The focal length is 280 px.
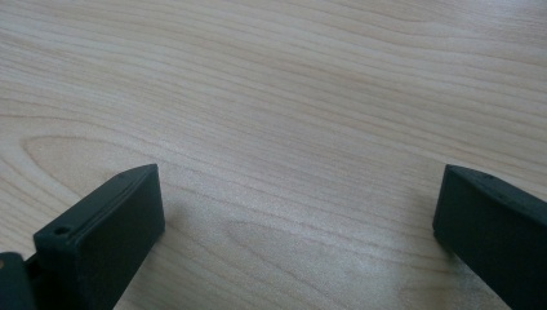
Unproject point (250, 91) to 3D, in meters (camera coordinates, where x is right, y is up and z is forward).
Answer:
(-0.010, 0.028, 0.122)

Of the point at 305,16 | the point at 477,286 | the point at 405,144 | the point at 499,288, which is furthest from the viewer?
the point at 305,16

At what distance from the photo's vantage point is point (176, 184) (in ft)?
0.34

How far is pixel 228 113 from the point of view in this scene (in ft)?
0.38

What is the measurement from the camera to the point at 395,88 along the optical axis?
4.78 inches

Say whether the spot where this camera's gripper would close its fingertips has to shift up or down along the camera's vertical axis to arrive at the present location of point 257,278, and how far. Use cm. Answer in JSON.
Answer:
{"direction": "down", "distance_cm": 3.3}

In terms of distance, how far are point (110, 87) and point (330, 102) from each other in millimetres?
97

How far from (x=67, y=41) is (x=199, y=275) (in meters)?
0.13

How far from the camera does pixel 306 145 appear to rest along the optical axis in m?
0.11

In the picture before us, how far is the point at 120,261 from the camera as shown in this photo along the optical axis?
6.4 centimetres

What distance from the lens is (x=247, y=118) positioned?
0.12 meters

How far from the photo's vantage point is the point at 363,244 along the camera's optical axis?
0.305ft

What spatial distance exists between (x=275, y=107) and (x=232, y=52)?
38 millimetres

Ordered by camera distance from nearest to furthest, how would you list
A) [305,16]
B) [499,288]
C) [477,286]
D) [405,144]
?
[499,288]
[477,286]
[405,144]
[305,16]

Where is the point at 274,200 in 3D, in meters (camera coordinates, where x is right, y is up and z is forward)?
(0.000, -0.016, 0.100)

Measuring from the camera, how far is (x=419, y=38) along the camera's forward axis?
13.5 cm

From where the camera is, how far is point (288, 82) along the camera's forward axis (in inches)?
4.86

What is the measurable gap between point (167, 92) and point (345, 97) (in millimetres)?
77

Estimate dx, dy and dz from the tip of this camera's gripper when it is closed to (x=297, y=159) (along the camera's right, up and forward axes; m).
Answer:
(0.000, 0.005, -0.005)

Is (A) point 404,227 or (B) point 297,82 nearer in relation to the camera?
(A) point 404,227

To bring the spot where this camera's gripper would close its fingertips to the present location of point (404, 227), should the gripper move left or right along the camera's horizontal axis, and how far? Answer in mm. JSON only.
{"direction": "right", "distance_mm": 36}

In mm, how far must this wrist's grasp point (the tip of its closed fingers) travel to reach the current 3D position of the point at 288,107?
27

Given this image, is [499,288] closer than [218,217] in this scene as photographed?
Yes

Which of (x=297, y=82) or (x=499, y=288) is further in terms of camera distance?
(x=297, y=82)

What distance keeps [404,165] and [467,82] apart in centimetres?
5.4

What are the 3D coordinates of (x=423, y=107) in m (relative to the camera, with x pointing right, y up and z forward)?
(0.063, 0.020, 0.117)

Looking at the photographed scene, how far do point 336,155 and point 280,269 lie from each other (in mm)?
46
